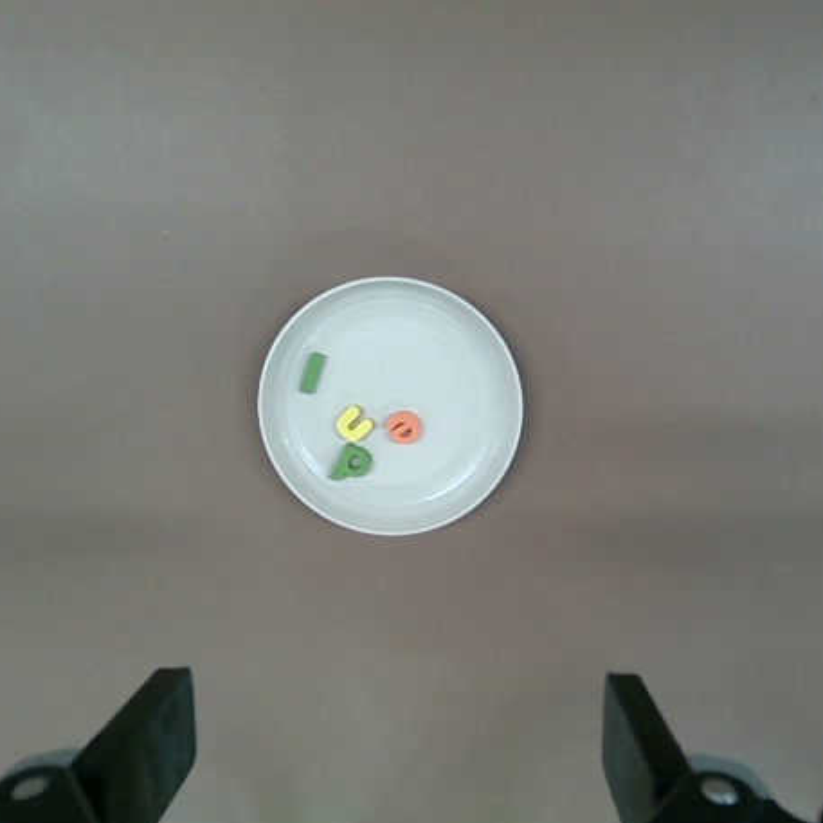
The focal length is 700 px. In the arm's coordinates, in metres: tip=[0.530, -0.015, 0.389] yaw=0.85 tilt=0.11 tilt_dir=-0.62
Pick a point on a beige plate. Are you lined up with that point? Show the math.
Beige plate: at (449, 352)
Spot straight below the gripper: (426, 402)
Gap right in the image ≈ 0.019 m
Gap up in the image ≈ 0.039 m
Image right, in the arm's axes = (cos(yaw), sin(yaw)) = (cos(0.85), sin(0.85)) = (0.660, 0.751)
Image up, in the arm's axes = (-sin(yaw), cos(yaw)) = (-0.751, 0.660)
Move = gap right × image right + gap up × image up = 0.019 × (0.660, 0.751) + 0.039 × (-0.751, 0.660) = (-0.017, 0.040) m
Goal = tip + move = (0.530, -0.015) + (-0.017, 0.040) = (0.513, 0.025) m
Length of the move = √((-0.017)² + 0.040²) = 0.043 m
Lined up (within 0.02 m)? 0.043 ≥ 0.02, so no
